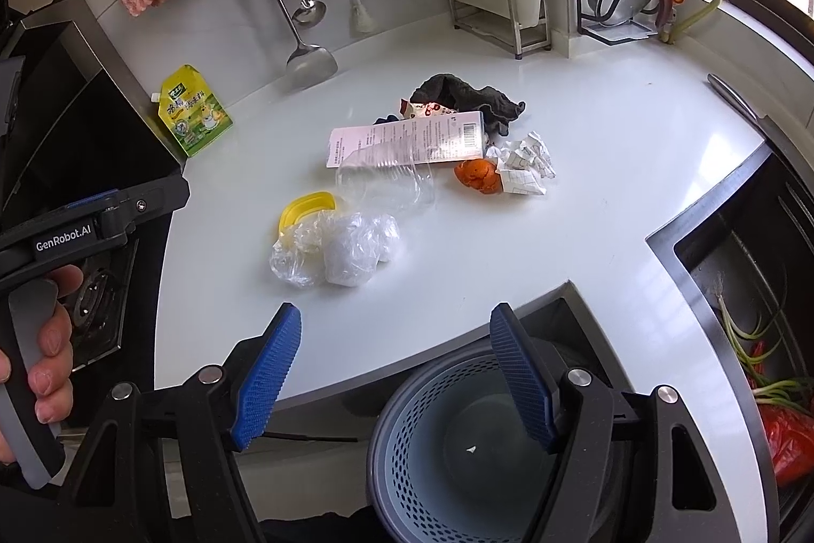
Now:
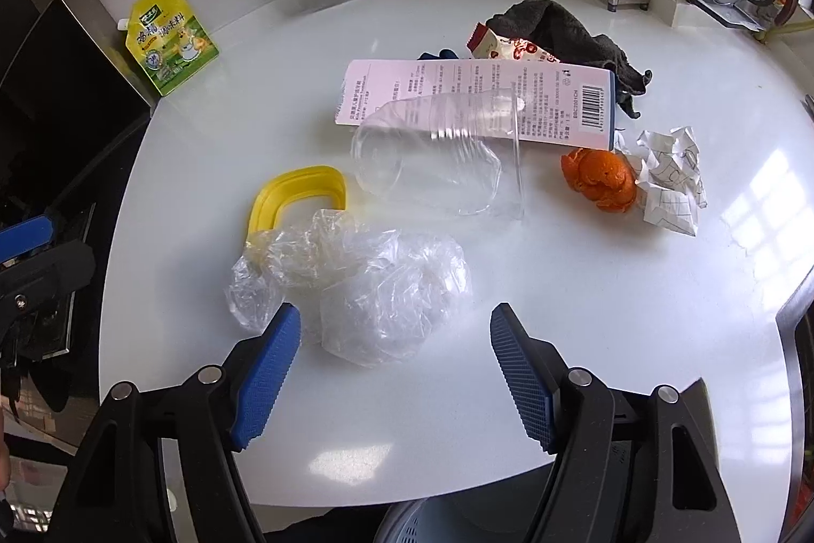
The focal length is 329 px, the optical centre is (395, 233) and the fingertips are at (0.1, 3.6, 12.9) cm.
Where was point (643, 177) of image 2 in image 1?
[499, 167]
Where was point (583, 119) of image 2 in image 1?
[465, 143]
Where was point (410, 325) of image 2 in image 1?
[368, 253]
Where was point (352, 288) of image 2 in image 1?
[339, 240]
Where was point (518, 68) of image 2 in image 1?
[426, 121]
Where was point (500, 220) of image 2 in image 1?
[422, 208]
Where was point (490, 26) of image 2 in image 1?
[412, 98]
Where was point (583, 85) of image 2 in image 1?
[464, 123]
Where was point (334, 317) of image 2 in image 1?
[331, 257]
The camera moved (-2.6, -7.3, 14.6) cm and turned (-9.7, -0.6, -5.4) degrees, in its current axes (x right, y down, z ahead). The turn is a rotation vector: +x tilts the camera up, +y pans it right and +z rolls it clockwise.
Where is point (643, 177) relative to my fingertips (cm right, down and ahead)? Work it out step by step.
Match in image 1: (499, 167)
Lens distortion: too large to triangulate
Depth by eye ≈ 14.1 cm
Right of the camera ≈ 13.7 cm
Down from the camera ≈ -3.1 cm
Offset = (right, down, depth) - fingertips = (13.7, -3.1, 14.1) - (0.1, 3.6, 12.9) = (13.6, -6.7, 1.2) cm
Is that point where the fingertips would close? no
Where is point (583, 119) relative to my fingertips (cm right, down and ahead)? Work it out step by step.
Match in image 1: (465, 143)
Lens distortion: too large to triangulate
Depth by eye ≈ 16.7 cm
Right of the camera ≈ 11.4 cm
Down from the camera ≈ -6.9 cm
Offset = (right, down, depth) - fingertips = (11.4, -6.9, 16.7) - (0.1, 3.6, 12.9) = (11.3, -10.5, 3.8) cm
Is that point where the fingertips would close? no
